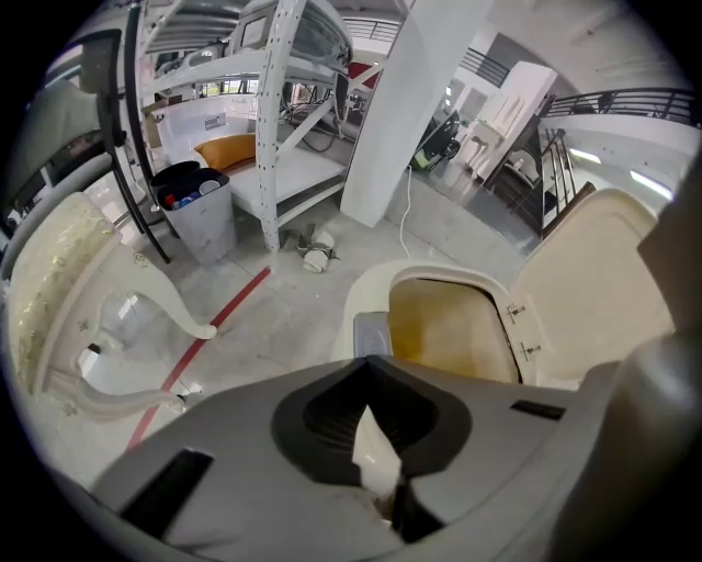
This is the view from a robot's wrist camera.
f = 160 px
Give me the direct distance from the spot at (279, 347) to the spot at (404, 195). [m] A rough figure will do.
Looks like 0.84 metres.

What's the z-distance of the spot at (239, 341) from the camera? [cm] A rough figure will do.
Looks like 37 centimetres.

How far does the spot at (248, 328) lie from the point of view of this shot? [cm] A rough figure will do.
That's 39 centimetres.

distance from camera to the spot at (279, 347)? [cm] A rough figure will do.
Its depth is about 40 centimetres.

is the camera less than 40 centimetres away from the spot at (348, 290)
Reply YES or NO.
NO

